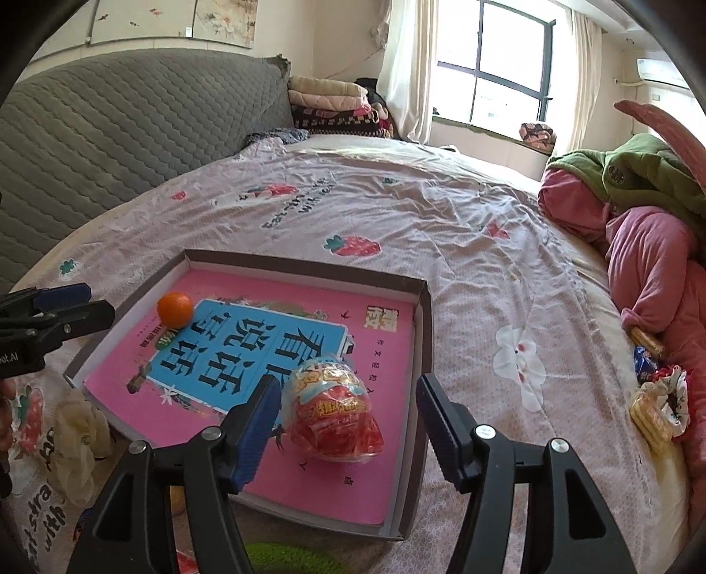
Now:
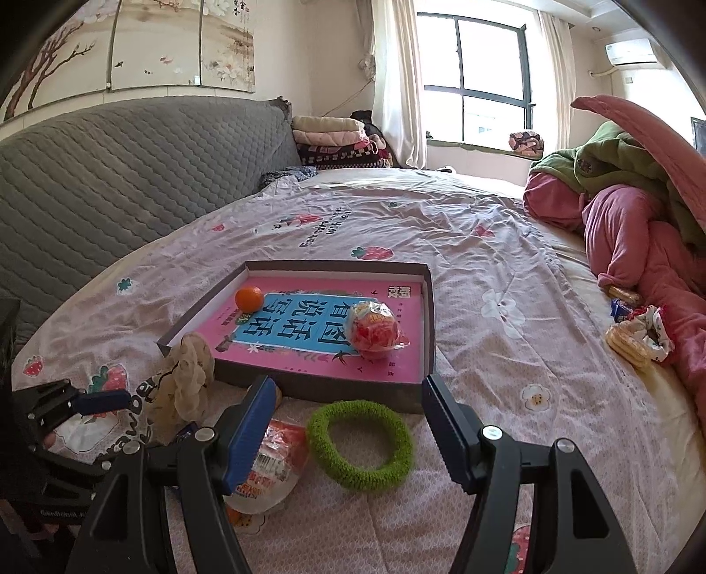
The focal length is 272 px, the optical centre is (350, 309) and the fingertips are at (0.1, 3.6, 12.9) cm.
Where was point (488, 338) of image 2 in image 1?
[501, 418]
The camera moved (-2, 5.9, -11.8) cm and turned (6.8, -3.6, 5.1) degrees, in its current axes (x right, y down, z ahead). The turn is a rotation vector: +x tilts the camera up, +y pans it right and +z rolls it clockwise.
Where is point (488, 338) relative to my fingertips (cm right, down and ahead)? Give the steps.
Same point in image 1: (501, 418)
Lens distortion: too large to triangulate
Depth by eye ≈ 27.3 cm
Right of the camera ≈ 15.4 cm
Down from the camera ≈ 3.2 cm
From the fingertips = (right, down, depth) - fingertips = (15.4, 3.2, 27.3) - (0.1, 3.6, 12.9) = (15.3, -0.4, 14.4) cm
Is that point where the fingertips would close? no
